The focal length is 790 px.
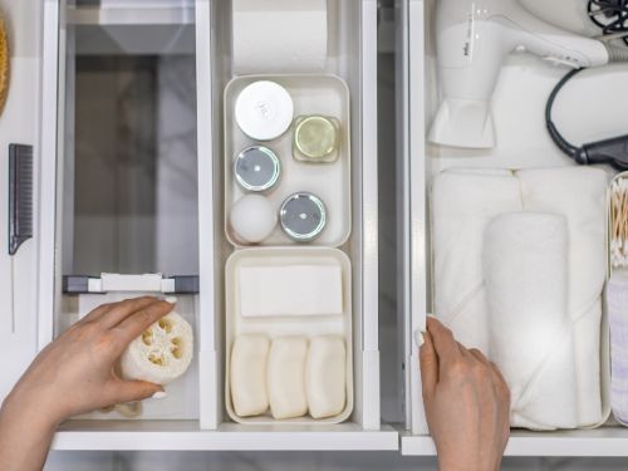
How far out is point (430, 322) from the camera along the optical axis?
3.01ft

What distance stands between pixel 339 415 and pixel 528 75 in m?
0.52

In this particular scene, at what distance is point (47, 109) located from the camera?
38.6 inches

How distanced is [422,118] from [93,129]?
0.48 m

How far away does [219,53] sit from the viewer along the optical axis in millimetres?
1074

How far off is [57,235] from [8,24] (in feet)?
1.06

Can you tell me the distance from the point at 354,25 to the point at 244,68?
6.7 inches

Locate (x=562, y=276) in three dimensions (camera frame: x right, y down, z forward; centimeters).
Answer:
(29, 5, 91)

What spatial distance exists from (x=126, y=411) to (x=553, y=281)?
561mm

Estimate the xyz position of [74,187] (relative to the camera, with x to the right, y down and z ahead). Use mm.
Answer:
(-330, -66, 1121)

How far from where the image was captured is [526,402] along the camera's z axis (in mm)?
910

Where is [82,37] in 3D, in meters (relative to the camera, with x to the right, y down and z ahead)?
(-0.32, -0.27, 1.12)

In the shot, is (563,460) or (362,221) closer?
(362,221)

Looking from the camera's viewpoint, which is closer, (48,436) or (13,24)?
(48,436)

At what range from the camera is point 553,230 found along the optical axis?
3.00 ft

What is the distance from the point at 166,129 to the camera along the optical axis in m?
1.13

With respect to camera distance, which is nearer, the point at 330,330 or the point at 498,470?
the point at 498,470

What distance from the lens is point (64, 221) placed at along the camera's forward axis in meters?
1.04

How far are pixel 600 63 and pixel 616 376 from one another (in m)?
0.41

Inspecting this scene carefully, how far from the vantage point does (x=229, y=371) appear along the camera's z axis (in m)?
0.99

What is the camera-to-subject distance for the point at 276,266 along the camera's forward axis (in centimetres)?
100
